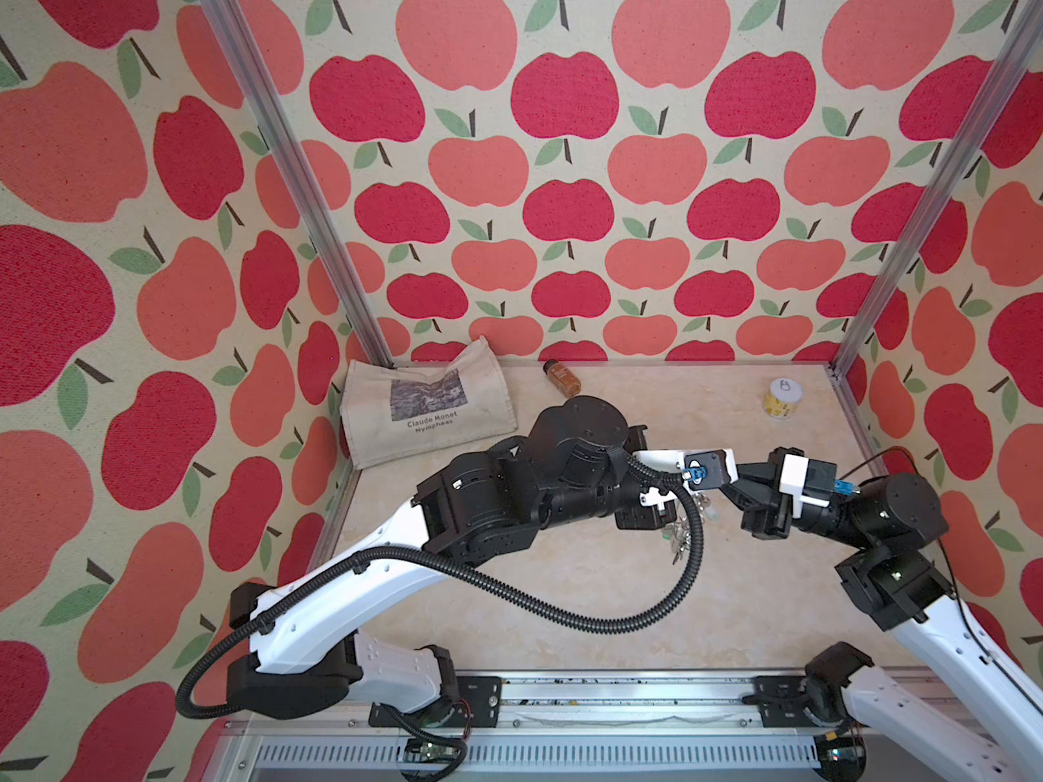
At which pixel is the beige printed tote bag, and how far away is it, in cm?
(388, 415), 103.6 cm
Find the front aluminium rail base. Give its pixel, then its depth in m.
(707, 724), 0.734 m
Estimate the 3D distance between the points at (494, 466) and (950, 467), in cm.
90.4
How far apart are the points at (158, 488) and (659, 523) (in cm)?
64.4
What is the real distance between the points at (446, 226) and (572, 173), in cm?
28.8
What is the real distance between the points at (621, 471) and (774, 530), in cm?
19.2
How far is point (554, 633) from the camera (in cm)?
82.4
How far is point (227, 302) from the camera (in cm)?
75.2
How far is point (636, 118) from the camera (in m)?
0.86
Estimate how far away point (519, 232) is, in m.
1.01
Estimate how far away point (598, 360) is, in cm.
124.7
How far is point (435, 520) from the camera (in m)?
0.38
